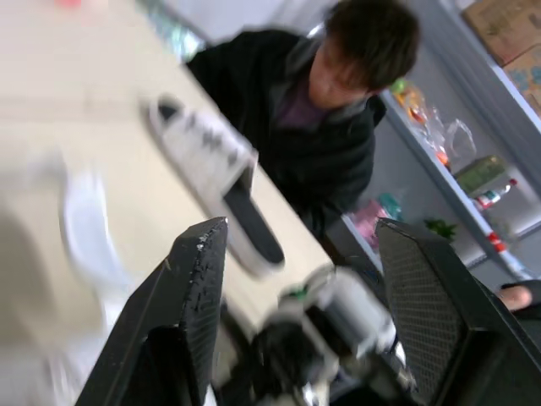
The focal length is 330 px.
pixel [146, 300] camera range (inches) = 2.6
pixel [424, 281] or pixel [281, 143] in front = pixel [424, 281]
real distance pixel [424, 281] to pixel [349, 62] (inches) = 29.0
distance between pixel [281, 143] and pixel [403, 47] (inches) = 14.5
depth of pixel [349, 62] (inches) = 28.3
